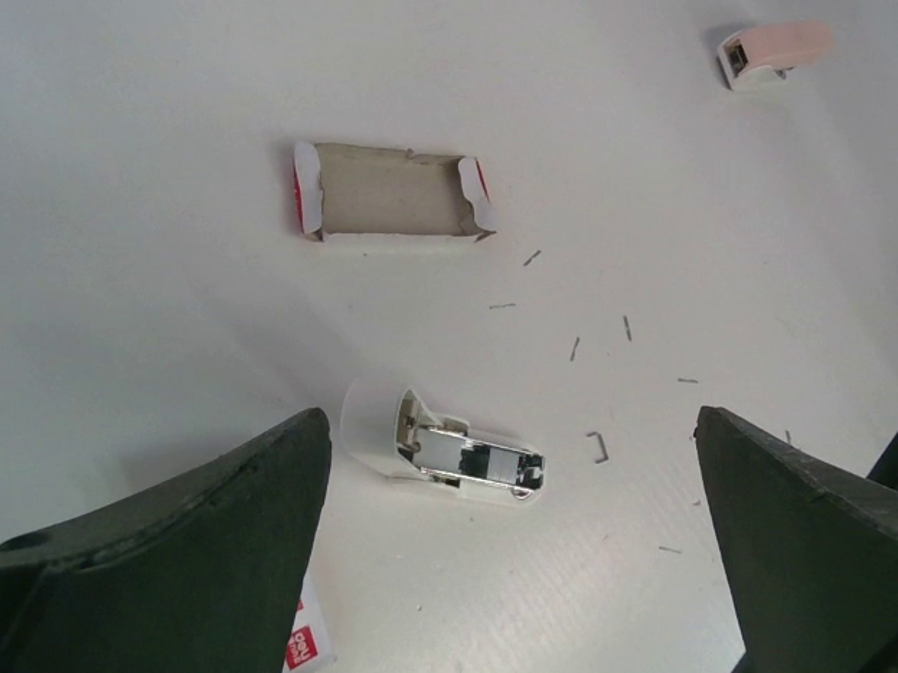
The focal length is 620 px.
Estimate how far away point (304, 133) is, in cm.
24.9
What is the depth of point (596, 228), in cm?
31.0
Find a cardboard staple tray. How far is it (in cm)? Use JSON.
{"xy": [375, 193], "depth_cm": 25.4}
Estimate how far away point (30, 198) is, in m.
0.198
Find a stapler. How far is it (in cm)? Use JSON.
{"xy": [770, 49], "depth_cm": 37.2}
